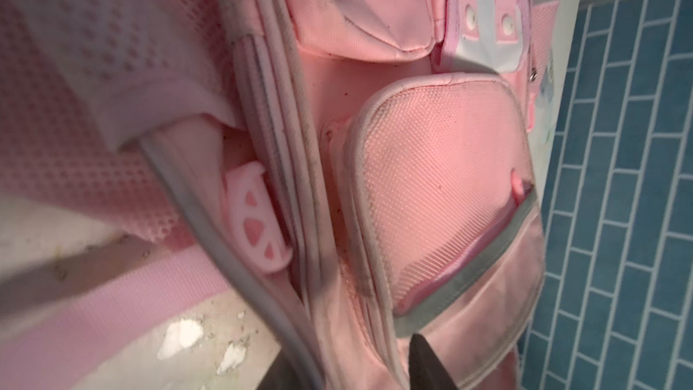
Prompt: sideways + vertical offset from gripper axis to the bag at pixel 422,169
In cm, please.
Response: 3.6 to the right, then 3.0 up

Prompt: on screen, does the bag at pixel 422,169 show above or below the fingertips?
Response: above

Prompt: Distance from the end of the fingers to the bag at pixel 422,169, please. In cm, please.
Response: 8.3

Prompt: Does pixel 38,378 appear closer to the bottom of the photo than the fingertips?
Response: yes

